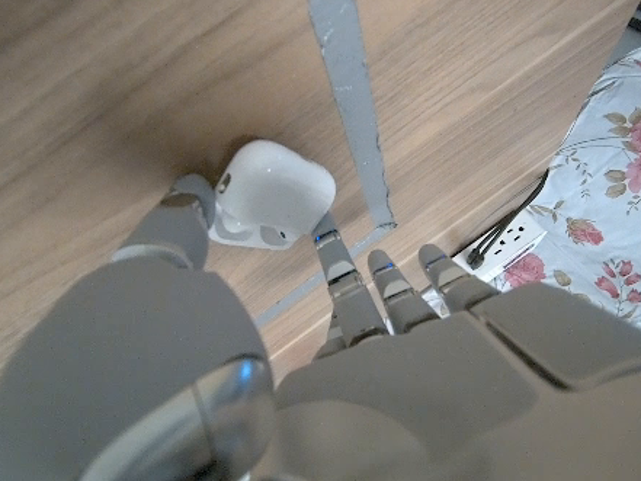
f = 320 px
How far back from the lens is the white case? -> 12.9cm.
